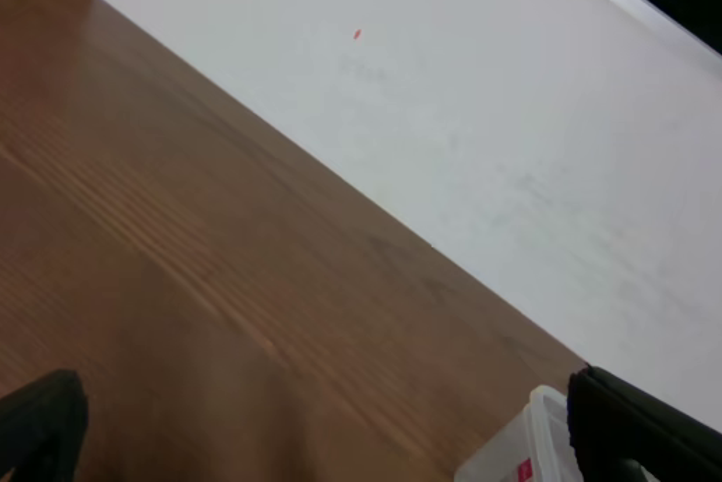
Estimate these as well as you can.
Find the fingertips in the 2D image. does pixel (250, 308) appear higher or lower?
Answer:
Higher
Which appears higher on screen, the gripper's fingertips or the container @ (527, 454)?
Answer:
The gripper's fingertips
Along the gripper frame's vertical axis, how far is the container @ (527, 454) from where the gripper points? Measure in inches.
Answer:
Down 6.4 inches
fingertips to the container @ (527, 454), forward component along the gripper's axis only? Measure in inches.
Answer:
4.3 inches
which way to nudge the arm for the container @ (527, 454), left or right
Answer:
Right
